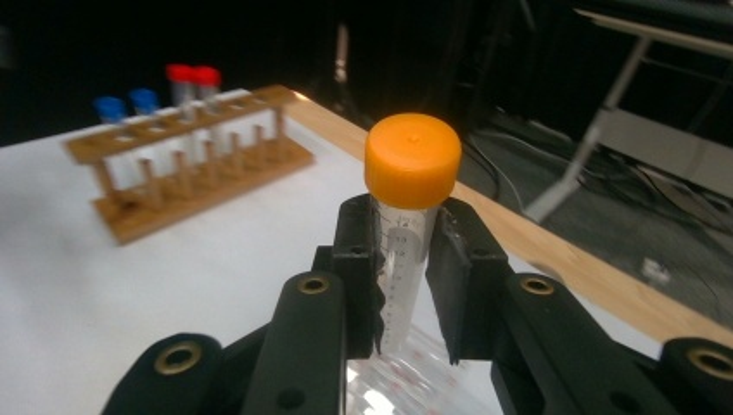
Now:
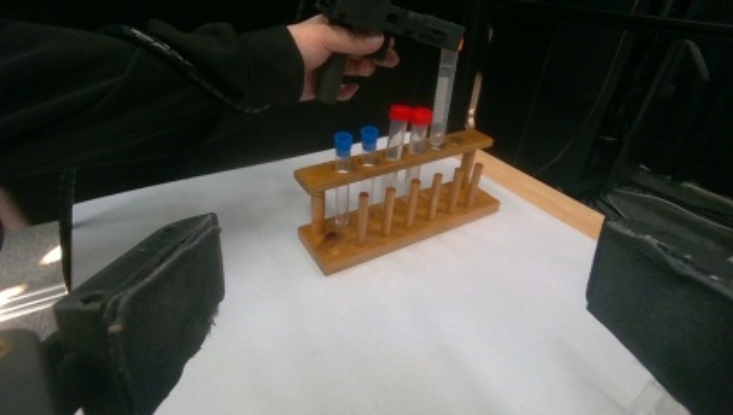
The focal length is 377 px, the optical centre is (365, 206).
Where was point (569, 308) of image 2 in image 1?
hidden
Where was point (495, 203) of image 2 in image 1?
[309, 156]
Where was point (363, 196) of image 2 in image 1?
[144, 162]
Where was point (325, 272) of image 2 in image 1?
[119, 242]
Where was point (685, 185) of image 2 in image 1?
[530, 124]
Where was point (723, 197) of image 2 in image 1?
[558, 132]
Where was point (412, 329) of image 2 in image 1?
[203, 285]
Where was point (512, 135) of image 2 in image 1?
[380, 85]
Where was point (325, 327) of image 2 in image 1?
[111, 297]
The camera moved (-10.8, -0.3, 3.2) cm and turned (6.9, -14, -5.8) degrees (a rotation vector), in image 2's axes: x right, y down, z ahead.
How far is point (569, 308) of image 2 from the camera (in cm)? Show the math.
In image 1: hidden, so can't triangulate
Estimated depth ≈ 34.3 cm
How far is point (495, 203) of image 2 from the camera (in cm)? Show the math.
In image 1: (309, 156)
Lens distortion: small
Without the rotation = (309, 156) rotated by (-6.9, 14, 5.8) degrees = (405, 201)
Parallax in x = 405 - 495 = -90 px
Pixels from centre = 405 - 365 = 40 px
Depth = (focal length · move right - pixels from centre · move ahead) / parallax = (377 · (-10.8) - 40 · 3.2) / (-90) = (-4071.6 - 128) / (-90) = -4199.6 / (-90) = 46.7 cm
